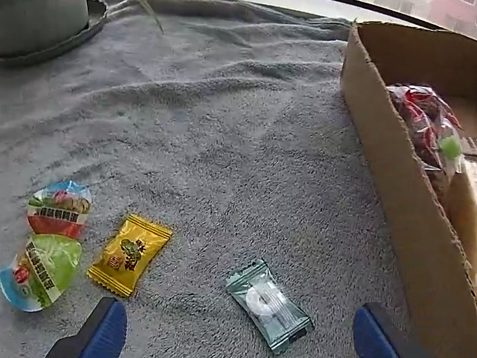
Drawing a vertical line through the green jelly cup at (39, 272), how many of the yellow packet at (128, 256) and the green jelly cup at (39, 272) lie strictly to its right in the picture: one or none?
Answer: one
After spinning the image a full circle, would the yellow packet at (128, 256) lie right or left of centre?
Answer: left
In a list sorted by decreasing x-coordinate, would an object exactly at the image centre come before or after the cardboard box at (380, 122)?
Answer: after
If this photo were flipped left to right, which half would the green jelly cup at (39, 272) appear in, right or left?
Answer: right
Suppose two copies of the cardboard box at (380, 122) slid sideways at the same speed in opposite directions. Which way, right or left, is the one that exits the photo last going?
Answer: left
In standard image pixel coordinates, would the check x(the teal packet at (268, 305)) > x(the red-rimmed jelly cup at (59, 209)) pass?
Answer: yes
